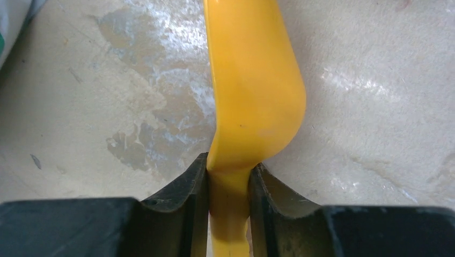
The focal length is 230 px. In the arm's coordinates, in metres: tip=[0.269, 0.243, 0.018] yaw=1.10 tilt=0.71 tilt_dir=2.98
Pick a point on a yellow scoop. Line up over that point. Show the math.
Yellow scoop: at (258, 83)
Spot straight below the gripper: (228, 172)
Offset right in the picture ≈ 0.021 m
Offset up in the picture ≈ 0.054 m
Picture right, in the arm's axes = (cos(yaw), sin(yaw)) = (cos(1.10), sin(1.10)) = (0.454, 0.891)
Picture up, in the arm's axes = (-sin(yaw), cos(yaw)) = (-0.891, 0.454)
Move = offset right * picture right + offset up * picture up = 0.021 * (0.454, 0.891) + 0.054 * (-0.891, 0.454) = (-0.039, 0.043) m
Target = tip + move = (0.269, 0.243) + (-0.039, 0.043) = (0.230, 0.286) m
Distance to move = sqrt((-0.039)^2 + 0.043^2) = 0.058 m
Lined up already (within 0.02 m)? 0.058 >= 0.02, so no
